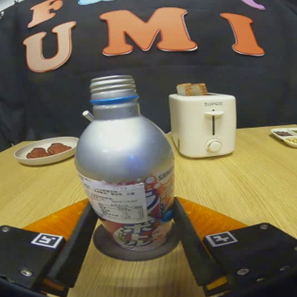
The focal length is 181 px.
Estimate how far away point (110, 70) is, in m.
0.700
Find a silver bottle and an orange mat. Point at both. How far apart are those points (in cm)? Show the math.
Silver bottle: at (124, 159), depth ≈ 9.9 cm
Orange mat: at (216, 219), depth ≈ 9.9 cm
Difference in the image plane ≈ 7.8 cm
Depth difference = 9.9 - 9.9 = 0.0 cm
Distance = sqrt(difference in the image plane^2 + depth difference^2) = sqrt(7.8^2 + 0.0^2) = 7.8 cm
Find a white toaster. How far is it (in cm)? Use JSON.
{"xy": [203, 123], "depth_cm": 33.5}
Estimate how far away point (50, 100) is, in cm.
81.6
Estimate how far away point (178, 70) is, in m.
0.641
